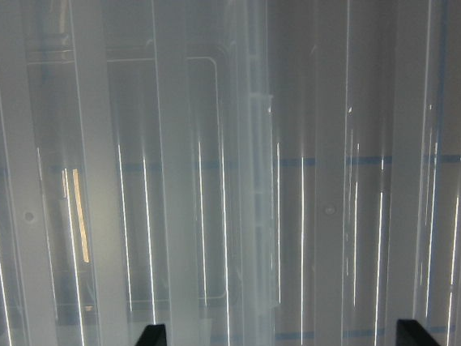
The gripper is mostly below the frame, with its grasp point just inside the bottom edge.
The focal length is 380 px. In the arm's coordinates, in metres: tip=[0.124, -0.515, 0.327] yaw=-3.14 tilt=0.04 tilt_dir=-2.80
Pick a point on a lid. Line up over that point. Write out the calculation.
Lid: at (299, 178)
Spot straight below the gripper: (252, 213)
Offset right in the picture: about 0.061 m
Offset up in the picture: about 0.045 m
Picture right, in the arm's axes = (cos(yaw), sin(yaw)) = (cos(-3.14), sin(-3.14)) = (-1.000, -0.002)
Picture up, in the arm's axes = (-sin(yaw), cos(yaw)) = (0.002, -1.000)
Move = offset right * picture right + offset up * picture up = 0.061 * (-1.000, -0.002) + 0.045 * (0.002, -1.000) = (-0.061, -0.045) m
New position = tip + move = (0.124, -0.515) + (-0.061, -0.045) = (0.063, -0.560) m
Length of the move = sqrt((-0.061)^2 + (-0.045)^2) = 0.076 m
Lined up before the move (within 0.02 m)? 0.076 >= 0.02, so no
